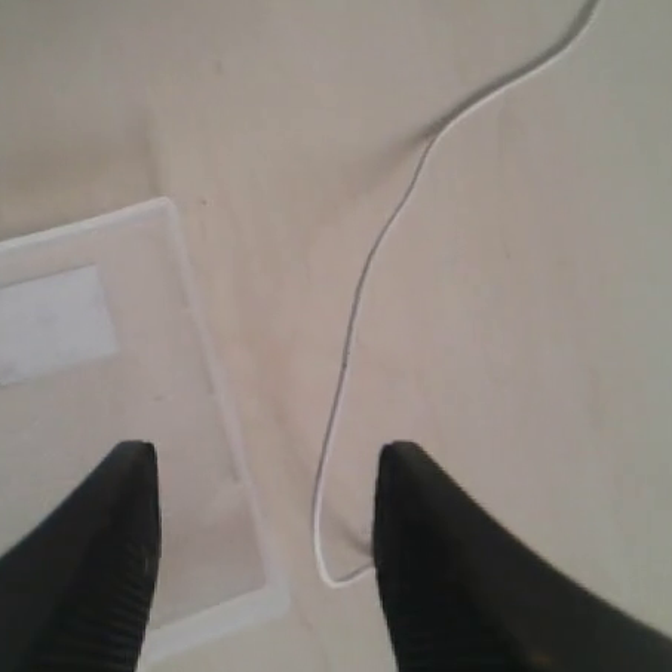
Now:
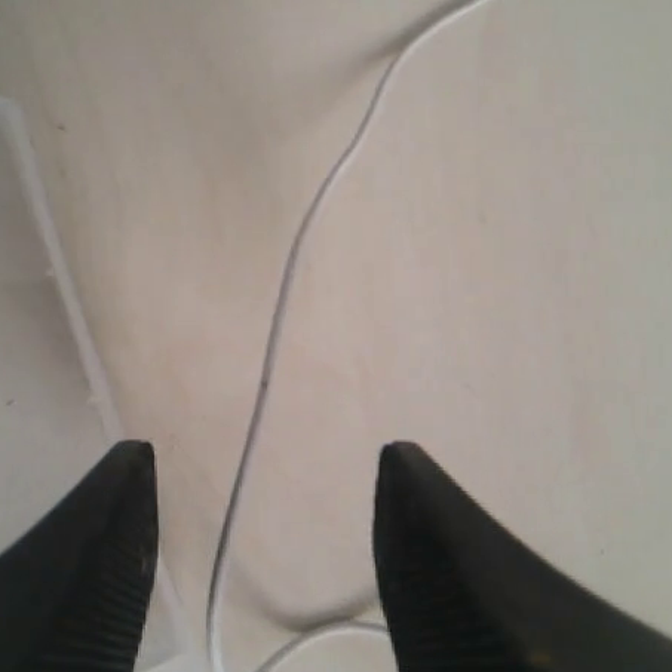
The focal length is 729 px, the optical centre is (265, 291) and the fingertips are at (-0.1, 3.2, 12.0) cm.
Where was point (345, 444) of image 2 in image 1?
[405, 419]
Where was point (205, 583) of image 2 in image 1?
[306, 512]
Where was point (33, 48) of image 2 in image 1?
[183, 153]
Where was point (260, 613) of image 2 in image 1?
[345, 538]
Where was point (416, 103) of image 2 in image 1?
[450, 170]
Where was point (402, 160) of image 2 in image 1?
[441, 213]
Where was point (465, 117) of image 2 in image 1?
[489, 179]
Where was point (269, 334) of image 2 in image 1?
[345, 339]
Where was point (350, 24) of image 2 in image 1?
[399, 117]
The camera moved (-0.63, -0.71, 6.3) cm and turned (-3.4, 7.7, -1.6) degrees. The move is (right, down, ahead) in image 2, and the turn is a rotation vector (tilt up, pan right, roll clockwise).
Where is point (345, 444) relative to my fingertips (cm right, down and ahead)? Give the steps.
In image 1: (405, 419)
Lens distortion: small
Corrected for the turn = (405, 419) rotated by (3.4, -7.7, 1.6) degrees = (302, 375)
Shift in y = 375 - 444 = -69 px
Pixels from centre = 375 - 291 = 84 px
Depth = (focal length × move down - pixels from centre × move ahead) / shift = (729 × (-0.71) - 84 × 6.3) / (-69) = (-517.59 - 529.2) / (-69) = -1046.79 / (-69) = 15.2 cm
Right of the camera = (x - centre x) × depth / focal length = (345 - 265) × 15.2 / 729 = 1.7 cm
Down from the camera = (y - centre y) × depth / focal length = (444 - 291) × 15.2 / 729 = 3.2 cm
From the fingertips = (right, down, depth) - fingertips = (1.7, 3.2, 15.2) - (-0.1, 3.2, 12.0) = (1.8, 0.0, 3.2) cm
Would closing now pinch that exact spot? no
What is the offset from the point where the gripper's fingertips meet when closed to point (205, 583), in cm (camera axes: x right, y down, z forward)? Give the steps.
In image 1: (306, 512)
Lens distortion: small
Corrected for the turn = (306, 512) rotated by (3.4, -7.7, 1.6) degrees = (202, 466)
Shift in y = 466 - 583 = -117 px
Pixels from centre = 466 - 291 = 175 px
Depth = (focal length × move down - pixels from centre × move ahead) / shift = (729 × (-0.71) - 175 × 6.3) / (-117) = (-517.59 - 1102.5) / (-117) = -1620.09 / (-117) = 13.8 cm
Right of the camera = (x - centre x) × depth / focal length = (205 - 265) × 13.8 / 729 = -1.1 cm
Down from the camera = (y - centre y) × depth / focal length = (583 - 291) × 13.8 / 729 = 5.5 cm
From the fingertips = (right, down, depth) - fingertips = (-1.1, 5.5, 13.8) - (-0.1, 3.2, 12.0) = (-1.0, 2.3, 1.8) cm
Would closing now pinch that exact spot? no
